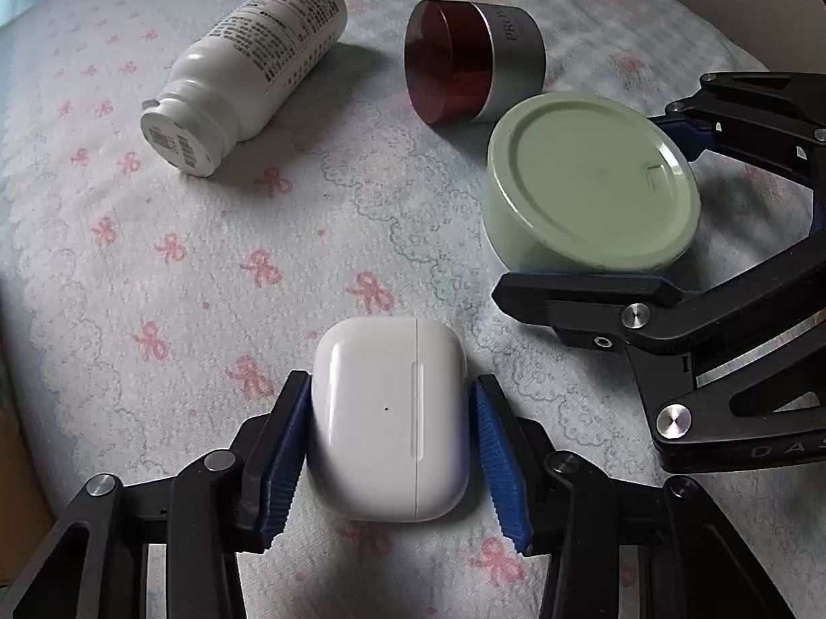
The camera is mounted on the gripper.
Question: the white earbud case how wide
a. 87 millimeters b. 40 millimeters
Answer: b

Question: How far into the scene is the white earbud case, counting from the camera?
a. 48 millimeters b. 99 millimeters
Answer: b

